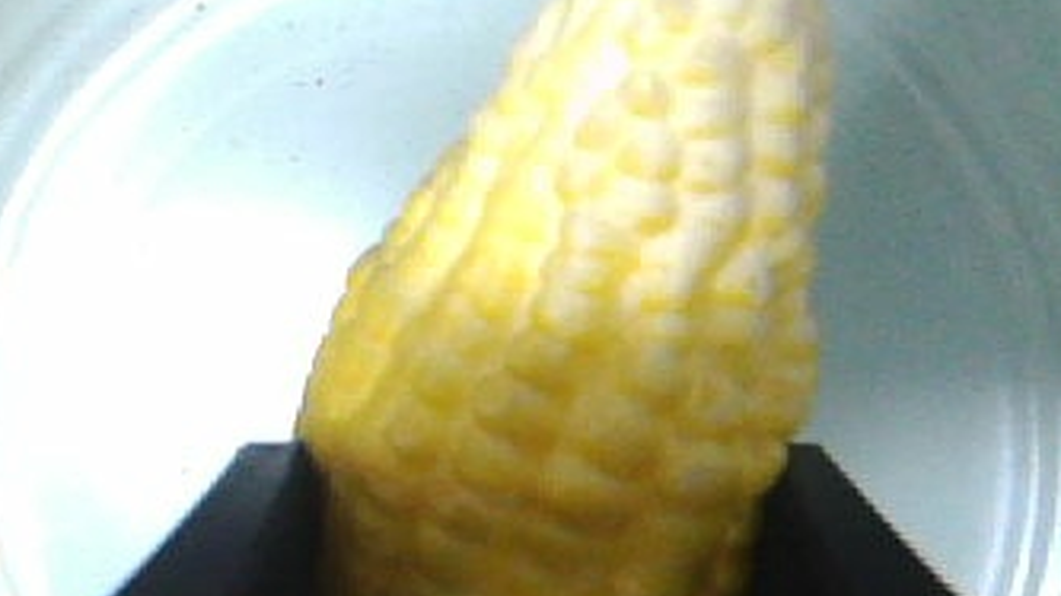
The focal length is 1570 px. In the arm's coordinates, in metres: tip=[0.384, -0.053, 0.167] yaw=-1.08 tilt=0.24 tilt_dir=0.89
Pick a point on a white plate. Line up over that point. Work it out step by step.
White plate: pixel (87, 160)
Going straight down, the gripper lands at: (538, 562)
Error right in the picture ~ -0.072 m
Error up in the picture ~ 0.016 m
Picture right, in the arm's axes = (cos(yaw), sin(yaw)) = (cos(-1.08), sin(-1.08)) = (0.471, -0.882)
Picture up, in the arm's axes = (-sin(yaw), cos(yaw)) = (0.882, 0.471)
Move = error right * picture right + error up * picture up = -0.072 * (0.471, -0.882) + 0.016 * (0.882, 0.471) = (-0.020, 0.071) m
New position = tip + move = (0.384, -0.053) + (-0.020, 0.071) = (0.364, 0.018) m
Distance to move = sqrt((-0.020)**2 + 0.071**2) = 0.074 m
Already lined up (within 0.02 m)? 0.074 >= 0.02, so no
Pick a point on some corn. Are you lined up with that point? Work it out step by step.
Corn: pixel (562, 390)
Going straight down, the gripper lands at: (538, 562)
Error right in the picture ~ 0.002 m
Error up in the picture ~ 0.016 m
Picture right, in the arm's axes = (cos(yaw), sin(yaw)) = (cos(-1.08), sin(-1.08)) = (0.471, -0.882)
Picture up, in the arm's axes = (-sin(yaw), cos(yaw)) = (0.882, 0.471)
Move = error right * picture right + error up * picture up = 0.002 * (0.471, -0.882) + 0.016 * (0.882, 0.471) = (0.015, 0.006) m
New position = tip + move = (0.384, -0.053) + (0.015, 0.006) = (0.399, -0.047) m
Distance to move = sqrt(0.015**2 + 0.006**2) = 0.016 m
Lined up (within 0.02 m)? 0.016 < 0.02, so yes
